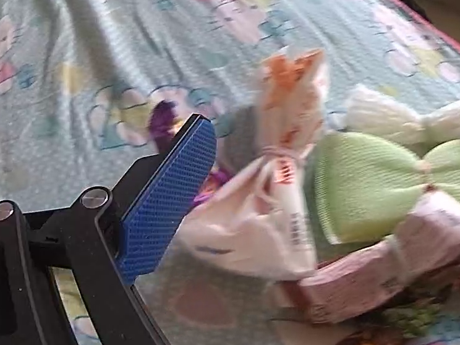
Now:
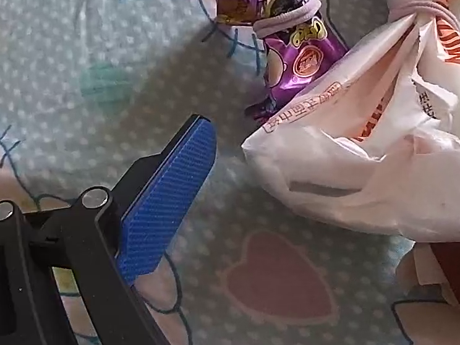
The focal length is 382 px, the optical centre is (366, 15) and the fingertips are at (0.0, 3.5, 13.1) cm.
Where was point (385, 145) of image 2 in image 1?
[236, 228]
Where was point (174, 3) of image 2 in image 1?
[134, 151]
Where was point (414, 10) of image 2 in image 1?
[265, 153]
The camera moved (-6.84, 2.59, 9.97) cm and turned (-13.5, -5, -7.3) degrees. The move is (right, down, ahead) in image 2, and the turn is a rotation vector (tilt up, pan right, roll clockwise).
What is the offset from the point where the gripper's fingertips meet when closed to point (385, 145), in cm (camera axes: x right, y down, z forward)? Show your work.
In image 1: (236, 228)
Lens distortion: too large to triangulate
Depth ≈ 9.9 cm
Right of the camera = (x − centre x) × depth ÷ focal length = (385 − 366) × 9.9 ÷ 382 = 0.5 cm
Down from the camera = (y − centre y) × depth ÷ focal length = (145 − 15) × 9.9 ÷ 382 = 3.4 cm
From the fingertips = (right, down, depth) − fingertips = (0.5, 3.4, 9.9) − (0.0, 3.5, 13.1) = (0.5, -0.1, -3.2) cm
Would the fingertips close on that exact spot? maybe
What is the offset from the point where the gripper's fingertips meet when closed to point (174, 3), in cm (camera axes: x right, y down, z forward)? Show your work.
In image 1: (134, 151)
Lens distortion: too large to triangulate
Depth ≈ 15.3 cm
Right of the camera ≈ -8.4 cm
Down from the camera ≈ -0.5 cm
From the fingertips = (right, down, depth) − fingertips = (-8.4, -0.5, 15.3) − (0.0, 3.5, 13.1) = (-8.4, -4.0, 2.2) cm
Would the fingertips close on that exact spot? no
